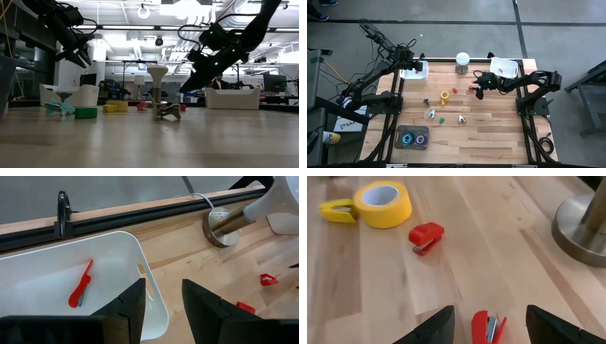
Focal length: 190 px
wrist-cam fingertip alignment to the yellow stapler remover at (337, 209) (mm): 174 left; 54 up
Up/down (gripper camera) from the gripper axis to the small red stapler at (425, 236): up
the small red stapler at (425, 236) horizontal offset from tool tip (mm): 61 left
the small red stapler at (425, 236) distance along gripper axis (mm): 100
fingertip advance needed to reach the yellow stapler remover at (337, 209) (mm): 141
